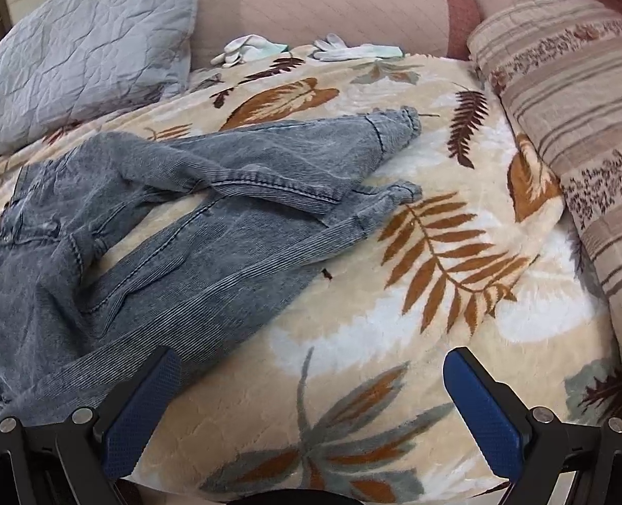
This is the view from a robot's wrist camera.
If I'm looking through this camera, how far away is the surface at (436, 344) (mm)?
I'd say 202 millimeters.
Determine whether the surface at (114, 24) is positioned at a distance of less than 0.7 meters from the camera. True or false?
True
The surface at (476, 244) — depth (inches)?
Around 9.8 inches.
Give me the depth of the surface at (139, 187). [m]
Looks like 0.297 meters.
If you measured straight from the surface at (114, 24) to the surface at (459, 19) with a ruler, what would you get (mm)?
Close to 716 millimeters.
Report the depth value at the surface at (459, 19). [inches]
That's 19.8 inches.
